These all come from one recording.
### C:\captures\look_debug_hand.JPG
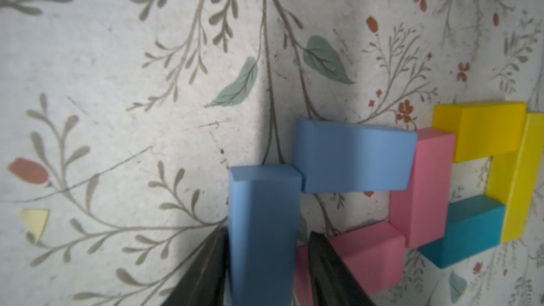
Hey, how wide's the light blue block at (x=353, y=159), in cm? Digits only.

3.0

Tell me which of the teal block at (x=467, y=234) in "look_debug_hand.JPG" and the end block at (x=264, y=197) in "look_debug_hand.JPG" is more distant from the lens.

teal block

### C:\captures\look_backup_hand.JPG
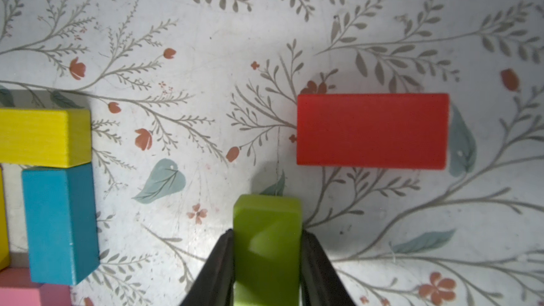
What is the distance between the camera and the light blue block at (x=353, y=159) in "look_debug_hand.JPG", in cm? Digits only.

9.5

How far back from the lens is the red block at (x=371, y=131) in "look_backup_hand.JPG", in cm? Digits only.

8.7

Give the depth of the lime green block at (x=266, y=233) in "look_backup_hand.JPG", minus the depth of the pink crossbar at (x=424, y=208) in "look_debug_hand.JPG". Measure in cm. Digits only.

-2.8

